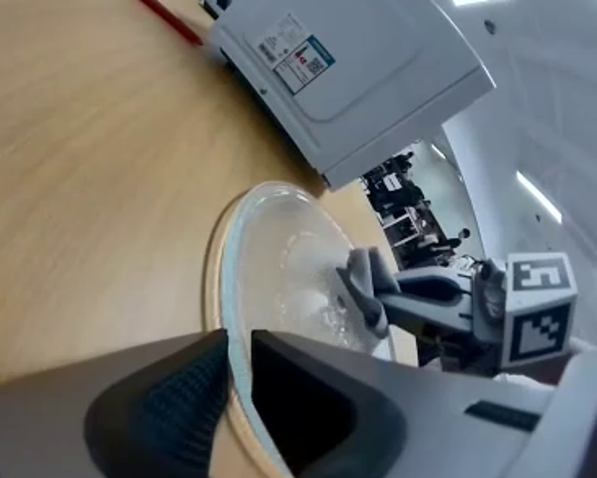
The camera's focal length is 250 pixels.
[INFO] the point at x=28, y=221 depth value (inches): 2.2
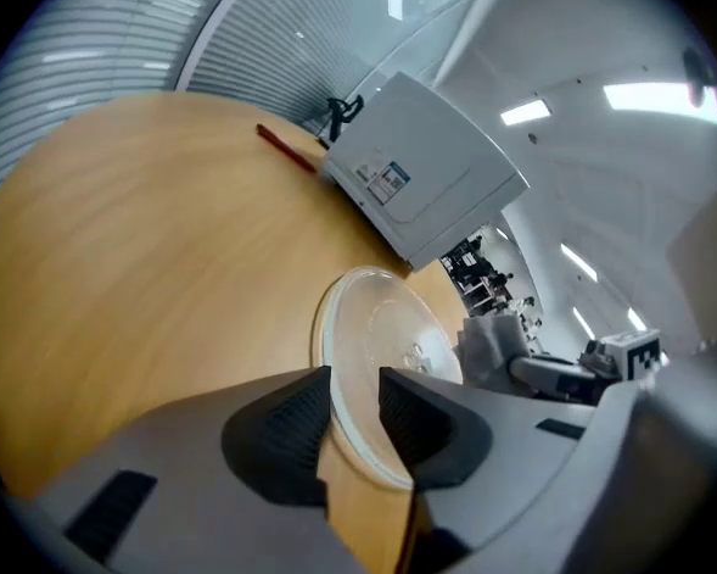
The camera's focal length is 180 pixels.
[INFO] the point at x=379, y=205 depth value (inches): 12.1
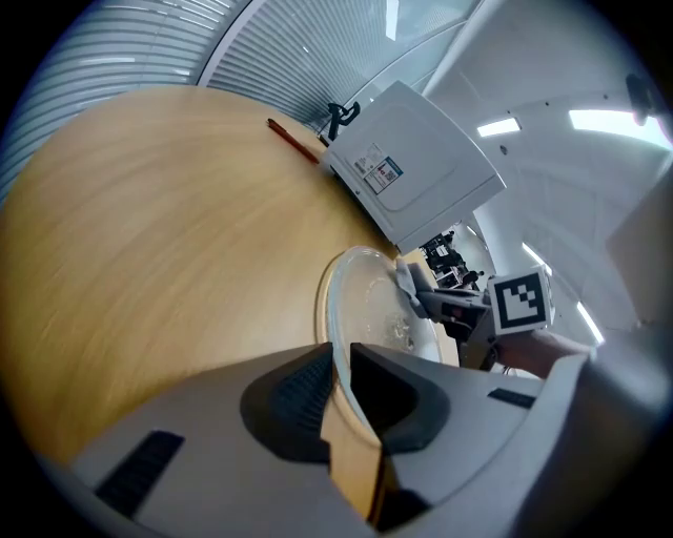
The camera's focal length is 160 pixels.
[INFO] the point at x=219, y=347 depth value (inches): 2.6
